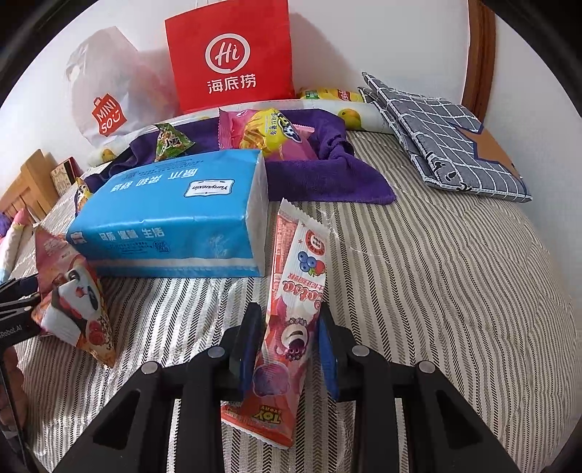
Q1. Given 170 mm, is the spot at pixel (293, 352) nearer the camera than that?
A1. Yep

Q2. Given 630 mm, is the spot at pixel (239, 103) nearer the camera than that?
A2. Yep

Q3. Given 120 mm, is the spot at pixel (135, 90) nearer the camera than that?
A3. Nope

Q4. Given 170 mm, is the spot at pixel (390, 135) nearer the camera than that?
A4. Nope

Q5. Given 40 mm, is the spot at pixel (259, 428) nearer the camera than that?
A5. Nope

